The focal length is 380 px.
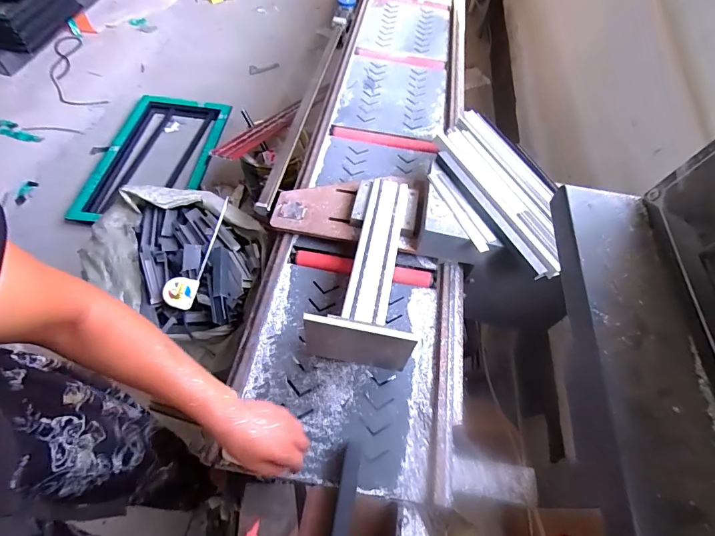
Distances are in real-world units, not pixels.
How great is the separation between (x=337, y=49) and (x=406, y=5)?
0.39 meters

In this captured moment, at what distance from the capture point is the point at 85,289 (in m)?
0.38

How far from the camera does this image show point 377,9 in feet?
5.03

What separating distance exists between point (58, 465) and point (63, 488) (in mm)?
65

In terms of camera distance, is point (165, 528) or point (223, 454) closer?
point (223, 454)

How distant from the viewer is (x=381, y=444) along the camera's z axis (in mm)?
654

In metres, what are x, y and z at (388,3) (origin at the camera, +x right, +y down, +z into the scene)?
(0.126, -1.076, 1.556)

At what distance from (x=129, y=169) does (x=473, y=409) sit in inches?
75.31

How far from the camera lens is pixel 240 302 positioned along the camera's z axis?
34.54 inches

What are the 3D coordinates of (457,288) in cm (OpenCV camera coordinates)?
(22.2, 4.5, 84.5)

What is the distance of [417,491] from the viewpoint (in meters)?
0.62

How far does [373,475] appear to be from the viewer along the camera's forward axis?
2.057ft

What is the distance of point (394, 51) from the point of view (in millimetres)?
1388

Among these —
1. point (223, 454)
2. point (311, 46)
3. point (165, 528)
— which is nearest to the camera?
point (223, 454)

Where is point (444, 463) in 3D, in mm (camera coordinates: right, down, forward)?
(144, 323, 631)

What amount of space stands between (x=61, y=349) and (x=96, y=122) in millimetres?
2301

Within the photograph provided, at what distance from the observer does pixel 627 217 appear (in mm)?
310

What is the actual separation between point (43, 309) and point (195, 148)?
1.92 m

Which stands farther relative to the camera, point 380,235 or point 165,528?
point 165,528

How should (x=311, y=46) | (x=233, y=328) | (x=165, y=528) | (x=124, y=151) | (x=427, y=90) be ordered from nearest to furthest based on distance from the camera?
(x=233, y=328), (x=165, y=528), (x=427, y=90), (x=124, y=151), (x=311, y=46)

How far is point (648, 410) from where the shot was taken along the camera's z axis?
228 millimetres

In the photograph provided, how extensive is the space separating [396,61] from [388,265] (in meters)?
0.96

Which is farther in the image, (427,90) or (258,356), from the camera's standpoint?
(427,90)
